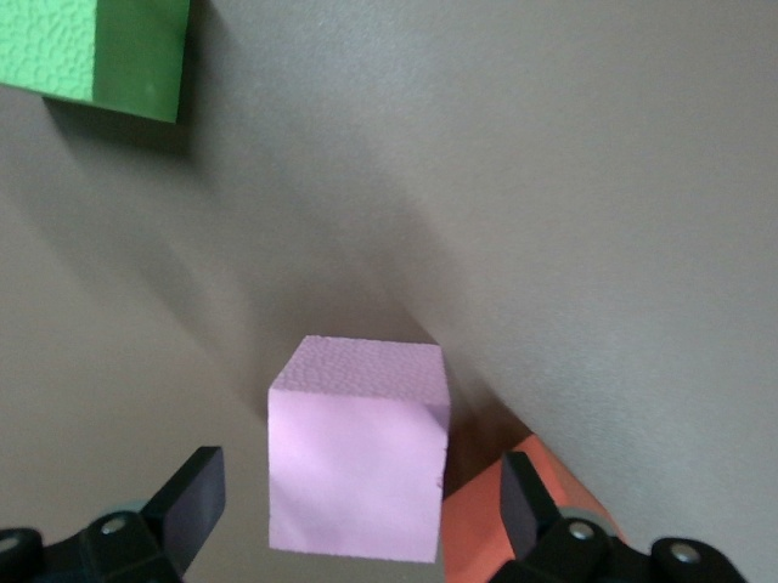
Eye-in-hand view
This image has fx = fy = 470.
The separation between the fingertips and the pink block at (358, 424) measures 22 millimetres.
